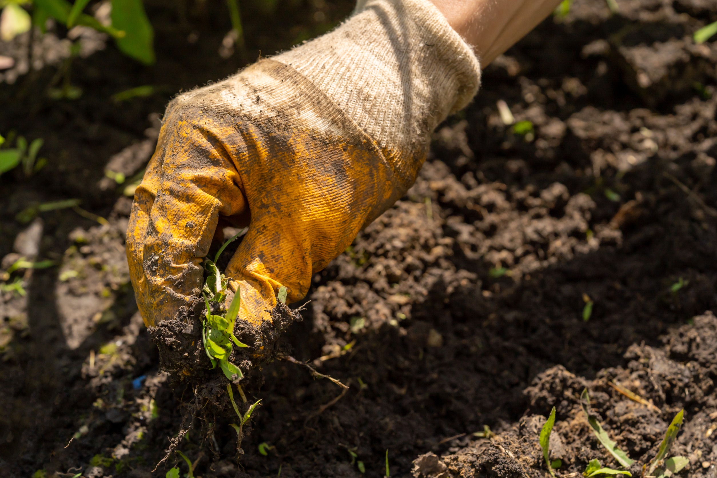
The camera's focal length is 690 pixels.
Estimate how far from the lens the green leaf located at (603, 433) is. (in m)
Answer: 0.348 meters
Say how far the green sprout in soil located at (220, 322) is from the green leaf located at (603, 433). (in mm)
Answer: 199 millimeters
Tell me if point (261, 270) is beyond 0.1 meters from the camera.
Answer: yes
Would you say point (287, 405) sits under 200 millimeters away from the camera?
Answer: no
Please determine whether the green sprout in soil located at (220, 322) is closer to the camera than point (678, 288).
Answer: yes
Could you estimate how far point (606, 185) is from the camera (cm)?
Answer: 46.7 centimeters
